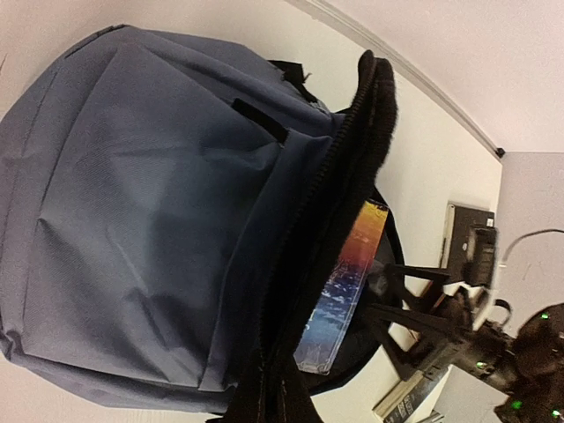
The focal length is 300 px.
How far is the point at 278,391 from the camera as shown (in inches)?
2.70

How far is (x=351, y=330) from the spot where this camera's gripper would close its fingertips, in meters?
0.27

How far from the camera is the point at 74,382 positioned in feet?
0.59

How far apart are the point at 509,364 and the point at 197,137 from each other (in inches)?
14.21

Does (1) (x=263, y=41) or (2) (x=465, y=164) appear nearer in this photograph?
(1) (x=263, y=41)

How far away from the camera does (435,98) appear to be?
18.60 inches

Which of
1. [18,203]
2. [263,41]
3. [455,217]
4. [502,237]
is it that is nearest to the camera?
[18,203]

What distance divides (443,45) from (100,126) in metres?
0.46

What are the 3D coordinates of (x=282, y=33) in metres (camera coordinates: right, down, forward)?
(0.010, -0.207, 0.320)

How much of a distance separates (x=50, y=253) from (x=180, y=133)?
12.8 centimetres

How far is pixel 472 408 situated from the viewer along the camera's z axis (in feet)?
1.76

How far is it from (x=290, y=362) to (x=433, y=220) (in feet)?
1.60

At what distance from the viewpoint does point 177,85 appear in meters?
0.21

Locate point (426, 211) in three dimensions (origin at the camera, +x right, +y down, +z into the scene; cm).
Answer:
(25.8, 1.0, 46.8)

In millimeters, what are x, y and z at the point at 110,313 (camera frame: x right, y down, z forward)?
(-116, 76, 182)

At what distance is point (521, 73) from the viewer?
0.33 metres

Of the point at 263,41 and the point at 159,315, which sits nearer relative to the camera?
the point at 159,315

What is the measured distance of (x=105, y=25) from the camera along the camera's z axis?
232mm

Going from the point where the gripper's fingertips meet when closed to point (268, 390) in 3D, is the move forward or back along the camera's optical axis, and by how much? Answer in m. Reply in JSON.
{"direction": "back", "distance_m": 0.026}

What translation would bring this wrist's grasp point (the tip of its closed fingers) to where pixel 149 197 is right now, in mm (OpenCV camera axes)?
(-89, -58, 108)

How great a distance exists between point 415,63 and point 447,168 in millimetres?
201

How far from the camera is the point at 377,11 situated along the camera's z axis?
13.41 inches

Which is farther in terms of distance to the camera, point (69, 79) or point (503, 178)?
point (503, 178)

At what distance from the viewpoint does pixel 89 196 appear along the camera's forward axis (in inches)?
6.95

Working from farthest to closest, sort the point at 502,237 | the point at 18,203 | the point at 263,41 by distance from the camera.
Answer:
the point at 502,237 → the point at 263,41 → the point at 18,203

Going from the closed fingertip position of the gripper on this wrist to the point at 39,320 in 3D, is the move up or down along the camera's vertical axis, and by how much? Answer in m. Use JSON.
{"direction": "down", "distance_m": 0.029}

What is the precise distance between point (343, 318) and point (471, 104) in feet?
1.65
